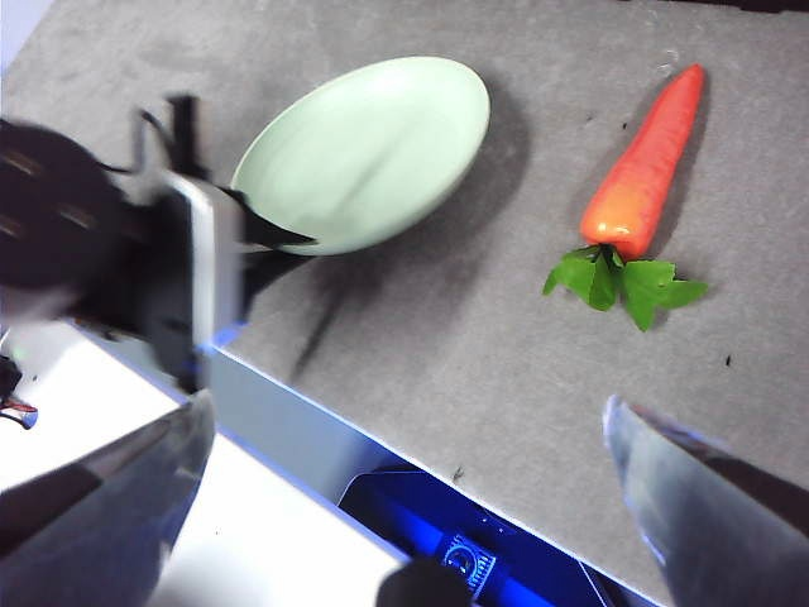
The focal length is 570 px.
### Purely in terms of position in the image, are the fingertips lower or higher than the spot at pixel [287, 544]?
Higher.

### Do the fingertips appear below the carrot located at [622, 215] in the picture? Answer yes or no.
Yes.

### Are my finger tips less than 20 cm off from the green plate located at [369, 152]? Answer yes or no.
No.

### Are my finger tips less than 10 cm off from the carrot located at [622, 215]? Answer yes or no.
No.

